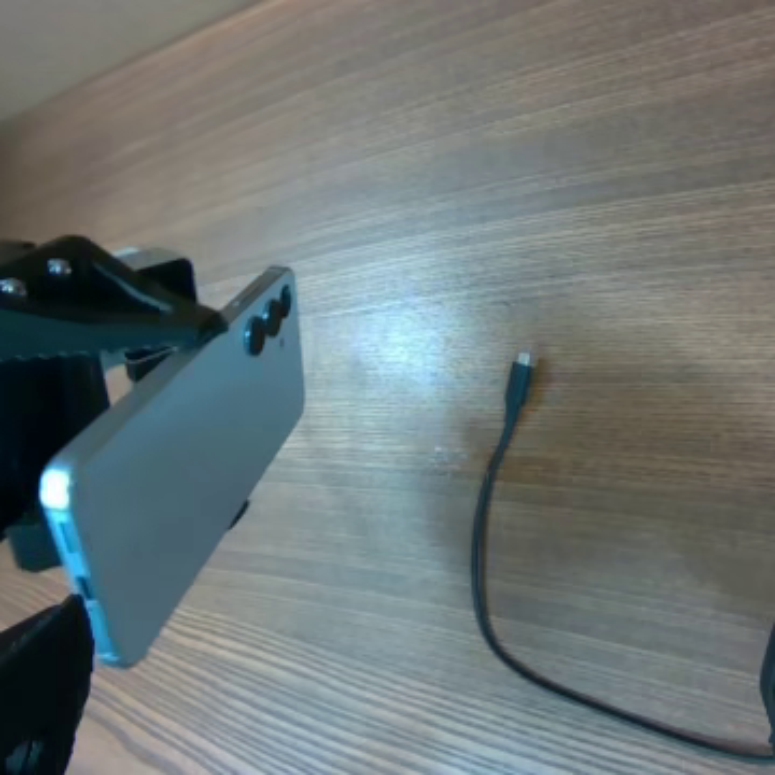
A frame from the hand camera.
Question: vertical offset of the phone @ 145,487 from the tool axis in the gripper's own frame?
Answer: 1.3 inches down

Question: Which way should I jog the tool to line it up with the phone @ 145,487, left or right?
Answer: left

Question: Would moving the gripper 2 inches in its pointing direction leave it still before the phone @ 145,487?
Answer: Yes

